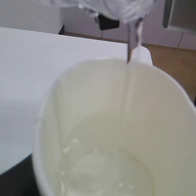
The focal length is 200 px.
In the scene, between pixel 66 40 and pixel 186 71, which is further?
pixel 186 71

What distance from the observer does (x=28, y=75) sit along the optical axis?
362mm

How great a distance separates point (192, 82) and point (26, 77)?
162.2cm

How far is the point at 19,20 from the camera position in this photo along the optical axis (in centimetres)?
109.4

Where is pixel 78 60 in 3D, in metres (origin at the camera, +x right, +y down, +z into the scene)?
(-0.040, -0.077, 0.414)

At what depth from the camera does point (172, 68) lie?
1.835 metres

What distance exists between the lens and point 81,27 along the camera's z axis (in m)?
2.111

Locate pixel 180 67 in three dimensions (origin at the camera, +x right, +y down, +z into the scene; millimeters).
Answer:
(784, -287, 1855)

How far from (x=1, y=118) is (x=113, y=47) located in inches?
11.40

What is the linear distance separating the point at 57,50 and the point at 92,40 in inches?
3.92

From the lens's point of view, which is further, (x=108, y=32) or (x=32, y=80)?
(x=108, y=32)

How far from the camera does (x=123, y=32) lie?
2.115 meters

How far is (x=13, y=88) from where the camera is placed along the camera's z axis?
333 mm

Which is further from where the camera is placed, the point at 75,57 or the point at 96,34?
the point at 96,34

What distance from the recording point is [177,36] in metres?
2.083

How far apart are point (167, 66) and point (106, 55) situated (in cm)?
155.3

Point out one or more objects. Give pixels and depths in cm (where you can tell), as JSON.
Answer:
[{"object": "cup", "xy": [174, 135]}, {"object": "wooden floor", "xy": [170, 57], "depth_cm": 198.6}, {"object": "stream", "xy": [129, 88]}]

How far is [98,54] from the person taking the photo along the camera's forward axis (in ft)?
1.443
